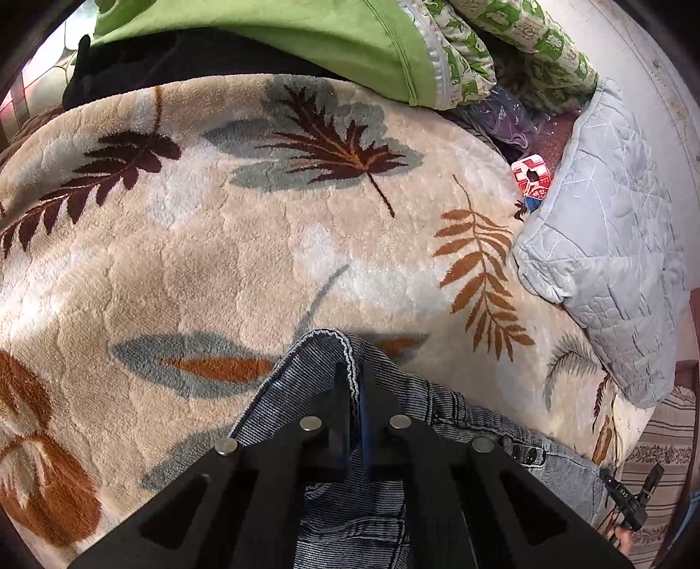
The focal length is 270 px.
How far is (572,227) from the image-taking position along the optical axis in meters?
0.206

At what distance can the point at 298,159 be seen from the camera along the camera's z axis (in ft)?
0.522

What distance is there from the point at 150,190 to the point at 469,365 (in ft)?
0.743

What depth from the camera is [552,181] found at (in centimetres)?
22.5

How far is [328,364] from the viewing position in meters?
0.119

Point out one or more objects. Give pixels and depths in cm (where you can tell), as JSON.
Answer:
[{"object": "plush beige blanket", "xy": [210, 262], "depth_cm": 11.8}, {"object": "pants", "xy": [350, 516]}, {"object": "green cloth", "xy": [306, 39]}]

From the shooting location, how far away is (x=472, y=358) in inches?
6.66

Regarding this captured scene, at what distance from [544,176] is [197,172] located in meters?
0.417

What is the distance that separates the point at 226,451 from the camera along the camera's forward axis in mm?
62

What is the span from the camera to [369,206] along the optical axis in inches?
6.78

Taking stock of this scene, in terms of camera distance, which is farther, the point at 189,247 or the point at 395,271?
the point at 395,271

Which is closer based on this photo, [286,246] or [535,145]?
[286,246]

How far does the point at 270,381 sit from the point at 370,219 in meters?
0.116

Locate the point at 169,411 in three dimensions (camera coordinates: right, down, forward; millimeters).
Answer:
(-77, 47, 90)

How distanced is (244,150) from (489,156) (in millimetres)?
268

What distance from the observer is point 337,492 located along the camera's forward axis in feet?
0.334

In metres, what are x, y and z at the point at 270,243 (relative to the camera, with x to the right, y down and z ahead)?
(-0.041, -0.030, 0.135)

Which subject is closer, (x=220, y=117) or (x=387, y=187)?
(x=220, y=117)
